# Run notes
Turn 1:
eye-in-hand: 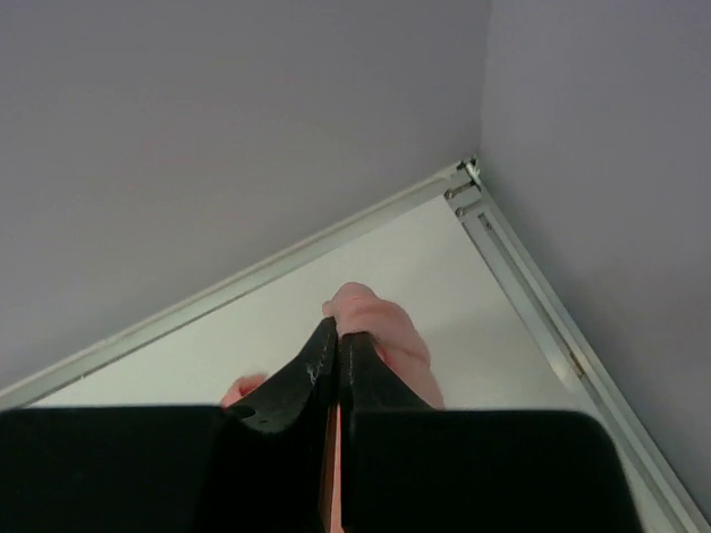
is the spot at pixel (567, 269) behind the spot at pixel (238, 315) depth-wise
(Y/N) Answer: N
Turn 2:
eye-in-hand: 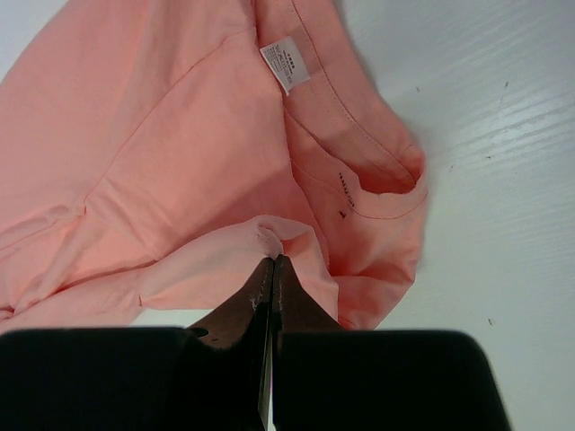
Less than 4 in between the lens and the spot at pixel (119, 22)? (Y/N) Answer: N
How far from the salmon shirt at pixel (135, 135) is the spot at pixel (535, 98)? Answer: 9.6 in
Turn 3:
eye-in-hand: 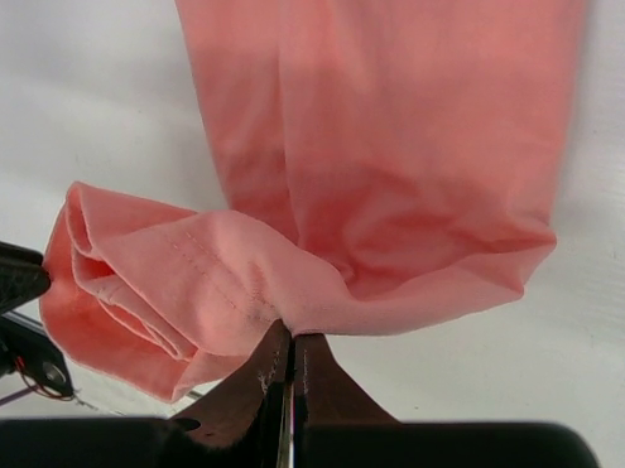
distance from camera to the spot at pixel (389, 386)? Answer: 12.0 in
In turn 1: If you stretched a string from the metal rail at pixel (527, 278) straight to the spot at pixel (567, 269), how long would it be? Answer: 3.3 in
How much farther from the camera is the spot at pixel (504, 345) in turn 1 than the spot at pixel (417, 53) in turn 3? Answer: 12.4 in
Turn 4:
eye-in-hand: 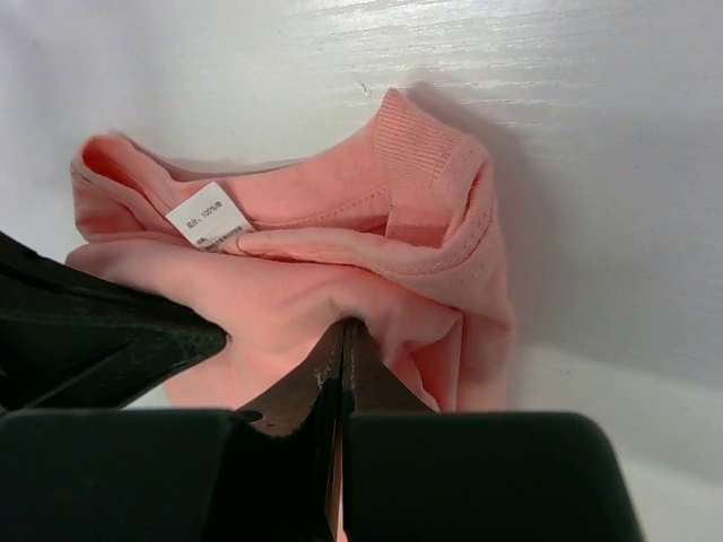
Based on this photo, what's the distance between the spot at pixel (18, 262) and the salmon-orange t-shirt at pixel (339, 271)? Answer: 4.9 in
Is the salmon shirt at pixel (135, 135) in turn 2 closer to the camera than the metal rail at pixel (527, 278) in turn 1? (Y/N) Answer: Y
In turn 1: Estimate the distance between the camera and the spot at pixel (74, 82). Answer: 11.2 in
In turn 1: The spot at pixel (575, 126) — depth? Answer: 12.9 in
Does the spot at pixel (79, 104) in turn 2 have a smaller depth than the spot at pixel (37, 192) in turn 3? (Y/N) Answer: Y
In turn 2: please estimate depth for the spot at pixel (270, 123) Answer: 8.3 in
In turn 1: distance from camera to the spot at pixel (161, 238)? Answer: 17.7 in
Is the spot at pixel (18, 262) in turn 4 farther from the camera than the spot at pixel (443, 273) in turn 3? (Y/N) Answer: N
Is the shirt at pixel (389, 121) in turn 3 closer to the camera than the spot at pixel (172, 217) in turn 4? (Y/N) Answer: N
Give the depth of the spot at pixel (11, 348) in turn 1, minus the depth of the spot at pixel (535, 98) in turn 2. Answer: 12.9 in
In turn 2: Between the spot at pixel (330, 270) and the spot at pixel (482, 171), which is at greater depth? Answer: the spot at pixel (330, 270)
